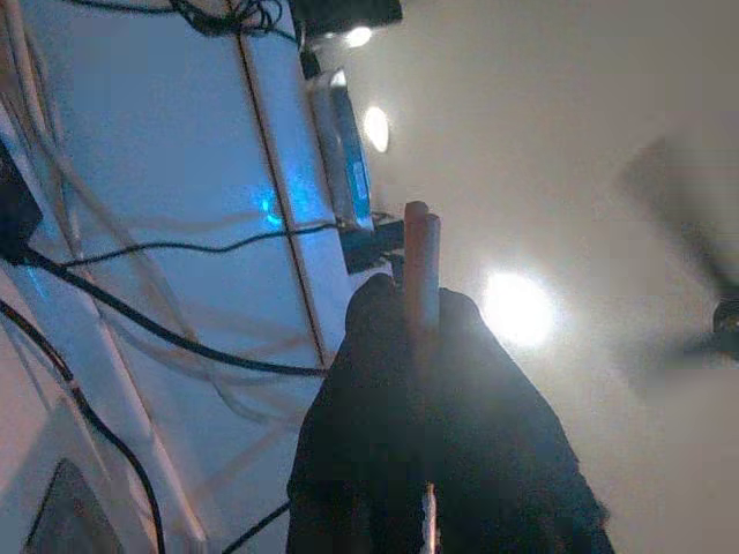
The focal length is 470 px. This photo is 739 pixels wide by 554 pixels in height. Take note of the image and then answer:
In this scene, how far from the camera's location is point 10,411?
0.921 ft

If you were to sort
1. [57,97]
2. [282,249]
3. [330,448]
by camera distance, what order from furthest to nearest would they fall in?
1. [282,249]
2. [57,97]
3. [330,448]

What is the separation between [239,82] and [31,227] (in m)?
0.177

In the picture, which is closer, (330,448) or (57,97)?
(330,448)

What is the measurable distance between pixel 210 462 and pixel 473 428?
1.522 feet

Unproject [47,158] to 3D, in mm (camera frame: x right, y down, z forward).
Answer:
(-224, -84, 320)

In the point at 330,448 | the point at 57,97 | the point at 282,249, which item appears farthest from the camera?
the point at 282,249

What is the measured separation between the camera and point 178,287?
38.4 centimetres

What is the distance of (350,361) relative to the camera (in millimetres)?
73

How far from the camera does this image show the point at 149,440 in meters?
0.424

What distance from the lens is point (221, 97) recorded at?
35.2cm

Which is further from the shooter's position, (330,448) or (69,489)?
(69,489)

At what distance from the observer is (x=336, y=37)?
17.34 inches

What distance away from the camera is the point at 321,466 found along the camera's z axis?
0.204 feet

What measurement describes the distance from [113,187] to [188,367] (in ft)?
0.550

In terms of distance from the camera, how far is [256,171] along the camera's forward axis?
1.241 feet

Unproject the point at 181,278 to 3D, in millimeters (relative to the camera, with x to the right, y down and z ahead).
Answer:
(-157, -2, 382)

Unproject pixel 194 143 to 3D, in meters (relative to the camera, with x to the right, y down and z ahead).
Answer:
(-0.137, -0.104, 0.355)

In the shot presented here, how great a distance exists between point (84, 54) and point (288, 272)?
0.702ft

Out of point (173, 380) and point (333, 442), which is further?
point (173, 380)

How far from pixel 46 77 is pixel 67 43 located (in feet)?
0.087

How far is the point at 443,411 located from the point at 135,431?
0.426m

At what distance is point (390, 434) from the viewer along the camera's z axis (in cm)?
6.4
